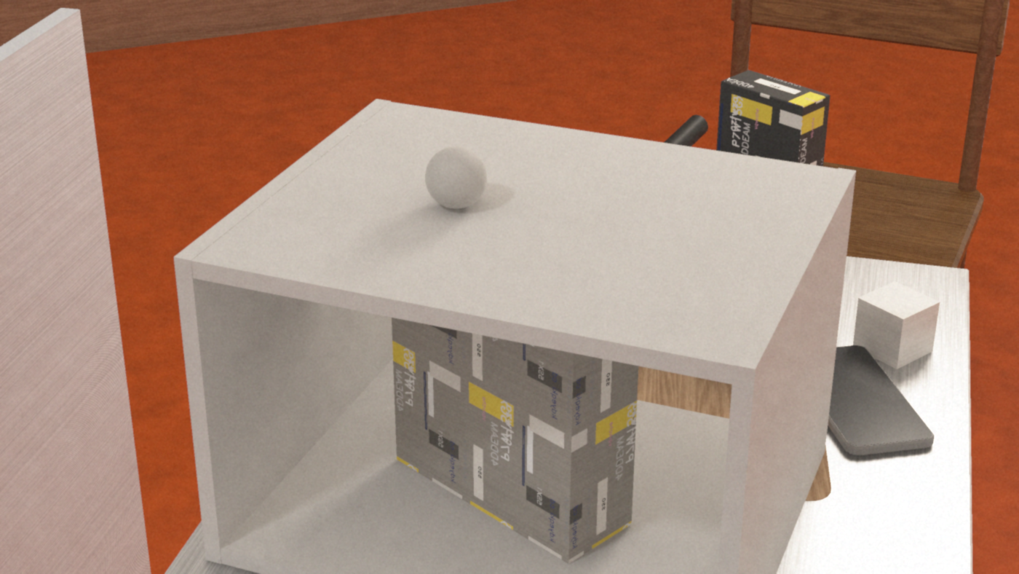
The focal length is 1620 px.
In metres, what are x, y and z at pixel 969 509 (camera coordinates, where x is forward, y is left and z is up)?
(1.139, -0.323, -0.156)

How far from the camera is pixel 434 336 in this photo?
42.73 inches

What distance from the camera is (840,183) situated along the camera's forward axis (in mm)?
1077

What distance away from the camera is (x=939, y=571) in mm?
1077

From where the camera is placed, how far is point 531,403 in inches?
40.69

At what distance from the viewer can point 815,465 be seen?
1.166 metres

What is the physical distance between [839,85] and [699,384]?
310.1 cm

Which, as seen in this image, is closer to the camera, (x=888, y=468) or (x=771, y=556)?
(x=771, y=556)

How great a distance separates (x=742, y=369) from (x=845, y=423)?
15.03 inches

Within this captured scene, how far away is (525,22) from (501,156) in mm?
3640

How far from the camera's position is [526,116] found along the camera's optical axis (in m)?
4.048

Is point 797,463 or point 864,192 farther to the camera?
point 864,192

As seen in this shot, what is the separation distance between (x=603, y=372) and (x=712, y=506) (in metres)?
0.164

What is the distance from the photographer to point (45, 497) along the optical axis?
5.321ft

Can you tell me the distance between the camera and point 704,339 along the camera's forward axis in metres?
0.892

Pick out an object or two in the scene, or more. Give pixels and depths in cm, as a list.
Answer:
- ball (456,177): 101.7 cm
- phone (871,408): 124.0 cm

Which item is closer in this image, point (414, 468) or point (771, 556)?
point (771, 556)

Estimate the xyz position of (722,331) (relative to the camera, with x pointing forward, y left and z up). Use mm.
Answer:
(901, -118, -24)
